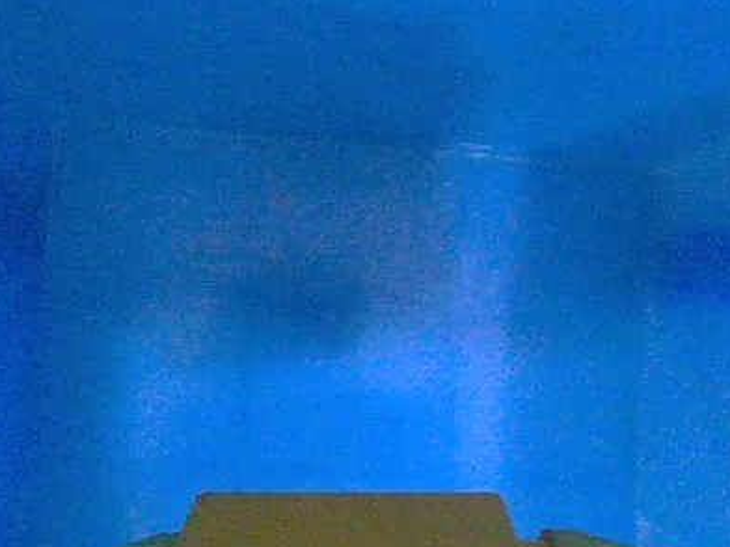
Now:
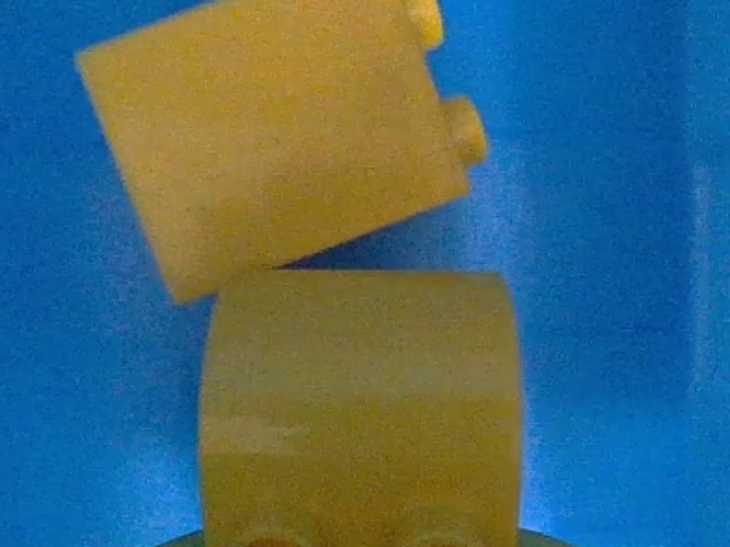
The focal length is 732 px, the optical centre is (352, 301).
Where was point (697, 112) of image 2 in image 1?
[645, 481]
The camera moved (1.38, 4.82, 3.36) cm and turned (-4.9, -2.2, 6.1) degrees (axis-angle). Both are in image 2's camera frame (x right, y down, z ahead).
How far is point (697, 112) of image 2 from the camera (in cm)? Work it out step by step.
In image 1: (645, 481)
Lens distortion: small
Corrected for the turn = (645, 481) rotated by (4.9, 2.2, -6.1) degrees = (688, 385)
Shift in y = 385 - 112 = 273 px
Pixels from centre = 385 - 301 = 84 px
Depth = (focal length * move down - pixels from centre * move ahead) / shift = (732 * 4.82 - 84 * 3.36) / 273 = (3528.24 - 282.24) / 273 = 3246 / 273 = 11.9 cm
